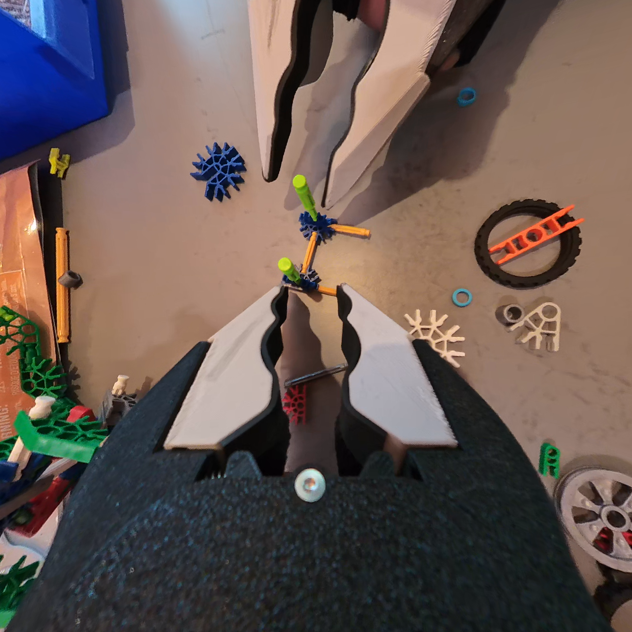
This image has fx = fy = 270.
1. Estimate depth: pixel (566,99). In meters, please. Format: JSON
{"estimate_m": 0.140}
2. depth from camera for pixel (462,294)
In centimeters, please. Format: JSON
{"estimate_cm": 14.3}
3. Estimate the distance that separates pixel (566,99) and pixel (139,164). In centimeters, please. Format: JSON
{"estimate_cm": 26.8}
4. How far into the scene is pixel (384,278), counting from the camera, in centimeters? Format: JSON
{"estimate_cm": 15.3}
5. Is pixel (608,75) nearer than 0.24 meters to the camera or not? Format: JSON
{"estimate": true}
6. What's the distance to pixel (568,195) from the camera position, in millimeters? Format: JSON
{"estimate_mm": 137}
